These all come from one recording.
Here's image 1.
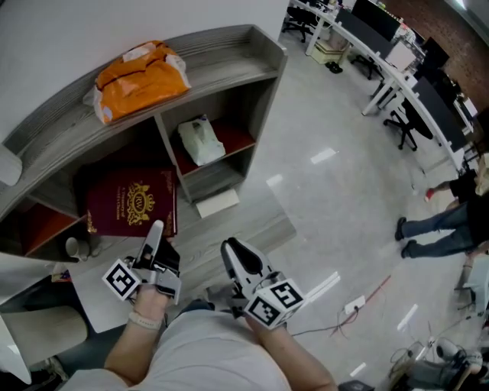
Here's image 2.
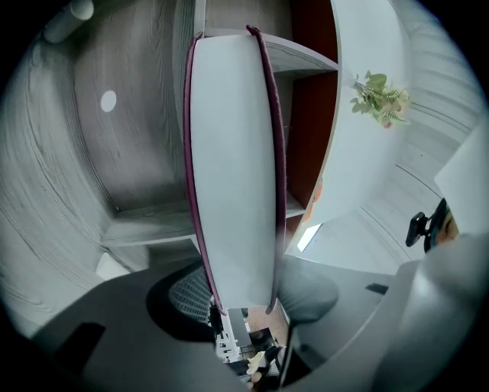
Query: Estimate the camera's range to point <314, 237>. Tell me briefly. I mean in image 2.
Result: Estimated at 2303 millimeters.
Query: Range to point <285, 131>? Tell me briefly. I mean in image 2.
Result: I'd estimate 277 millimeters.
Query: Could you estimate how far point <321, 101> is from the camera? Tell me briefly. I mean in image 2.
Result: Point <321, 101> sits about 163 millimeters away.
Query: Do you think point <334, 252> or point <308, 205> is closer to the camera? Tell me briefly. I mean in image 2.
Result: Looks like point <308, 205>.
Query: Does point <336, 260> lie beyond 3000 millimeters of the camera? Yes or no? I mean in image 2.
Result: no
